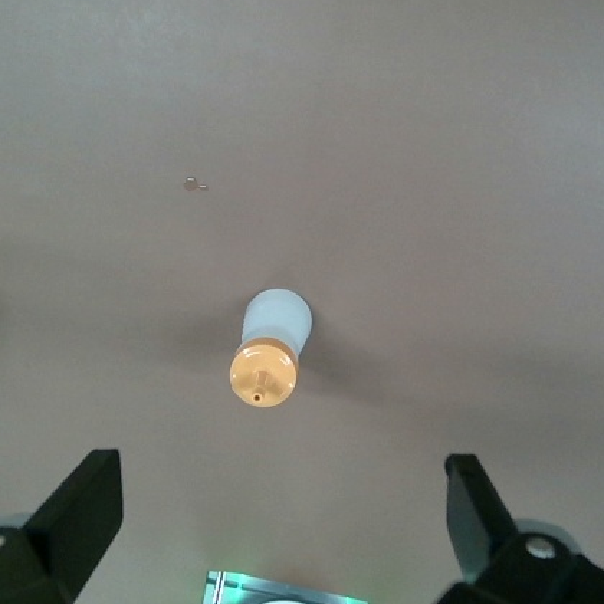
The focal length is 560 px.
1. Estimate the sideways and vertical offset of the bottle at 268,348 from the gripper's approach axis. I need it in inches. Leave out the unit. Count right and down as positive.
-1.3, 1.6
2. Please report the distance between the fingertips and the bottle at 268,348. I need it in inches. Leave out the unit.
11.0
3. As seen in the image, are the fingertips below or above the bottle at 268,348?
below
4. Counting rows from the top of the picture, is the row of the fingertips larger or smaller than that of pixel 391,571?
smaller
